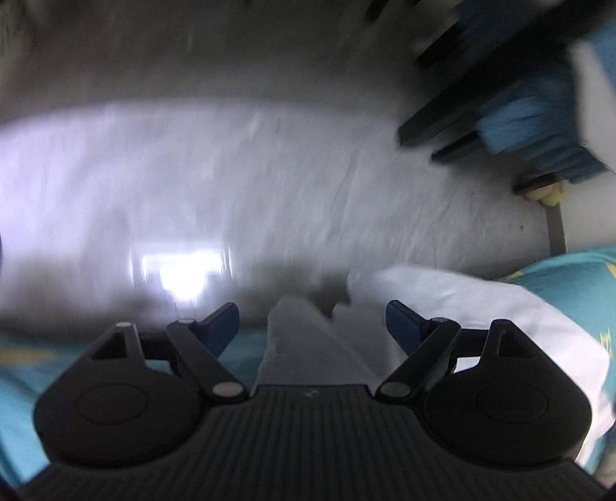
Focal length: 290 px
* **camera-to-pixel <101, 217> distance:** 388mm.
* **camera-to-pixel <250, 234> distance:** 458mm.
* **camera-to-pixel <513, 202> distance:** 680mm.
* **camera-to-pixel <472, 217> distance:** 615mm.
* **camera-to-pixel <426, 182> distance:** 583mm.
